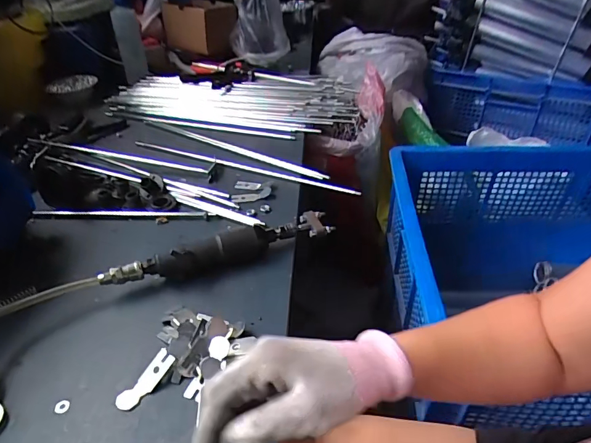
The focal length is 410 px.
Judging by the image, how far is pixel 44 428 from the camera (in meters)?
0.344

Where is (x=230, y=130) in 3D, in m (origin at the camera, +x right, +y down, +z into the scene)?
(-0.138, -0.187, 0.884)

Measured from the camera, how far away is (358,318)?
44.65 inches

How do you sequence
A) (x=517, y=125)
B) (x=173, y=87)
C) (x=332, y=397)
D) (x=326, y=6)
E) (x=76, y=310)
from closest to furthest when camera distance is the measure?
1. (x=332, y=397)
2. (x=76, y=310)
3. (x=173, y=87)
4. (x=517, y=125)
5. (x=326, y=6)

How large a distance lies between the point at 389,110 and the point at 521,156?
46.5 cm

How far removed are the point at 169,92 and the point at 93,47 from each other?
256 mm

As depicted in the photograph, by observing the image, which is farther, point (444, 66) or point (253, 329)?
point (444, 66)

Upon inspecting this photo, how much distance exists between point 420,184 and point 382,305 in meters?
0.369

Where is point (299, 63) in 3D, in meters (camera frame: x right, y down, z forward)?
(0.010, -0.478, 1.319)

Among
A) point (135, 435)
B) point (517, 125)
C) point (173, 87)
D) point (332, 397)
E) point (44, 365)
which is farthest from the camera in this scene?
point (517, 125)

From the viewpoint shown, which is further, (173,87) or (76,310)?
(173,87)

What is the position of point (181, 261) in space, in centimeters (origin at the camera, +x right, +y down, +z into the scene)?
(-13.4, 4.8, 47.7)

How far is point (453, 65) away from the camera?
1.272 metres

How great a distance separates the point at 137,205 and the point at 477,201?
0.721 m

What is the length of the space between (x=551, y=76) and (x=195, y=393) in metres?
1.243

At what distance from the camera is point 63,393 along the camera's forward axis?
372mm

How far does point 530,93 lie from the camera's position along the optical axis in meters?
1.209

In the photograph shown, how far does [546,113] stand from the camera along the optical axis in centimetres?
120.5

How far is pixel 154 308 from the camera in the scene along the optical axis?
46.0 cm

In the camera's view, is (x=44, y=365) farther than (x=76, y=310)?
No

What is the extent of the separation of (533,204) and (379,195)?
0.334 meters

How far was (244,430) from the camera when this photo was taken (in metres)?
0.243

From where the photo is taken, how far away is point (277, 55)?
119.2cm
